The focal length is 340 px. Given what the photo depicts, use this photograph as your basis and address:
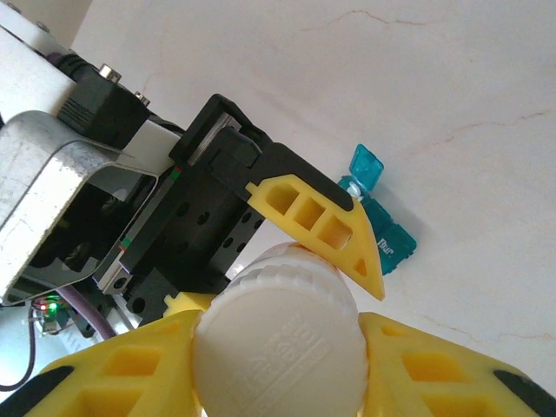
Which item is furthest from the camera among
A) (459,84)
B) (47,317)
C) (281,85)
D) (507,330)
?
(47,317)

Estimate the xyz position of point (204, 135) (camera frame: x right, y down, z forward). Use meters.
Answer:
(-0.030, -0.031, 0.143)

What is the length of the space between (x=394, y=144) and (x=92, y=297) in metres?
0.41

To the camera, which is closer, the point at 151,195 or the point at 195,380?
the point at 195,380

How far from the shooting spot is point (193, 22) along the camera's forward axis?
1.380 ft

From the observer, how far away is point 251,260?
0.36 metres

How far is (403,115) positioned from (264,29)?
18.4cm

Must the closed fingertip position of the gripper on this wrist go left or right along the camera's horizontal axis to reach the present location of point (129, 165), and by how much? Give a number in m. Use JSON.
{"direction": "left", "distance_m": 0.042}

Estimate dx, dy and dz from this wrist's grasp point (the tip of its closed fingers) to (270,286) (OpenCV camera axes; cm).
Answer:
(-0.3, -1.7, -2.0)

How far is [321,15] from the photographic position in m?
0.34

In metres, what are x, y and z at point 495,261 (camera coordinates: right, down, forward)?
(0.170, 0.041, 0.262)

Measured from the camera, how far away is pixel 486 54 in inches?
10.85

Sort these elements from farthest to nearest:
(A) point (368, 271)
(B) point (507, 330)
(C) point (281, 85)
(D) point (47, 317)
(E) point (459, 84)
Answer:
(D) point (47, 317) → (C) point (281, 85) → (E) point (459, 84) → (B) point (507, 330) → (A) point (368, 271)

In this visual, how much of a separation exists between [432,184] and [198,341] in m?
0.26

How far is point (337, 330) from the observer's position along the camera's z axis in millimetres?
72

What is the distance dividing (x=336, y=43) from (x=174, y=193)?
0.27 metres

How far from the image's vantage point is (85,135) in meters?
0.09

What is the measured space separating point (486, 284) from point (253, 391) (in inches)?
10.05

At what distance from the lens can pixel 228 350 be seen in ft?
0.24

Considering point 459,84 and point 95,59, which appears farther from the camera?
point 95,59

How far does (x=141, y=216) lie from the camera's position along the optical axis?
0.14 metres

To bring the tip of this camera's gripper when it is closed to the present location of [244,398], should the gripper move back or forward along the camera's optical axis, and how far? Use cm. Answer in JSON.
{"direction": "back", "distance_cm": 2.1}

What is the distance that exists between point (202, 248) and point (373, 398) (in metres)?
0.11

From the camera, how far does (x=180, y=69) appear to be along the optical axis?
424mm

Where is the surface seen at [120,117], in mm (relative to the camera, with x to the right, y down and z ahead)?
(-43, -25, 93)

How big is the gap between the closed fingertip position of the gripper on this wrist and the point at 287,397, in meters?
0.02

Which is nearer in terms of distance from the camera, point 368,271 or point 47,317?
point 368,271
